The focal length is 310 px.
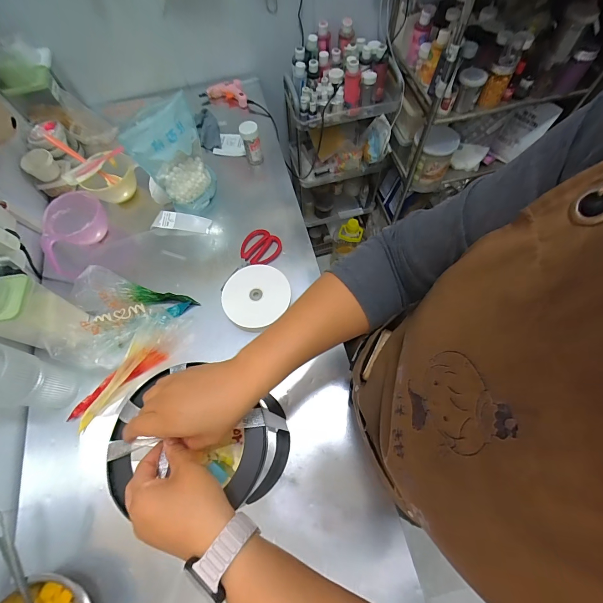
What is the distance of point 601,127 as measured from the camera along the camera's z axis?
0.621 ft

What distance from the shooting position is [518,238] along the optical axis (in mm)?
211

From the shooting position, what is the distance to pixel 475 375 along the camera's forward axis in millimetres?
208

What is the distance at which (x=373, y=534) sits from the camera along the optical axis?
477 mm

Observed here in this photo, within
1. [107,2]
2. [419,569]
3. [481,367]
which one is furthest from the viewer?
[107,2]

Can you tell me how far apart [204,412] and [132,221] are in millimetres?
705

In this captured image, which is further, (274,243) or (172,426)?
(274,243)

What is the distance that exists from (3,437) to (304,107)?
1.052 metres

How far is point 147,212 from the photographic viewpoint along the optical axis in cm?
83.4

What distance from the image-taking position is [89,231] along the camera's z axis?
731 millimetres

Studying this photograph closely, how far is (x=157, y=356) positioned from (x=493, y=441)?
57.2cm

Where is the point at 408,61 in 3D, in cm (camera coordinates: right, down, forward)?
(33.3, -74.4, 97.4)

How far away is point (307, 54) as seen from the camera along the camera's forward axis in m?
0.954

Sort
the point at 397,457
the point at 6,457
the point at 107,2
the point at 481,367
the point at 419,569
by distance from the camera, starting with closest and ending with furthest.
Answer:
1. the point at 481,367
2. the point at 397,457
3. the point at 419,569
4. the point at 6,457
5. the point at 107,2

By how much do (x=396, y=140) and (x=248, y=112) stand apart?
0.493 m

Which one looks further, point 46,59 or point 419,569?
point 46,59

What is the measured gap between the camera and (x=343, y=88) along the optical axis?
3.128 ft

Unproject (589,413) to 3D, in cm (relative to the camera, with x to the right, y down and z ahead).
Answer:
(13.9, 5.4, 15.2)

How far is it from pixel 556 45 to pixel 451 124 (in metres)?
0.276

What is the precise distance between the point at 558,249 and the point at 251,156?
76.6 cm

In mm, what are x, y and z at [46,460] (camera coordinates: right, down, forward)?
(-452, 281, 556)

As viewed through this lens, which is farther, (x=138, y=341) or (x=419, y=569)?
(x=138, y=341)

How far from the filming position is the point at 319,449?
53.0 cm
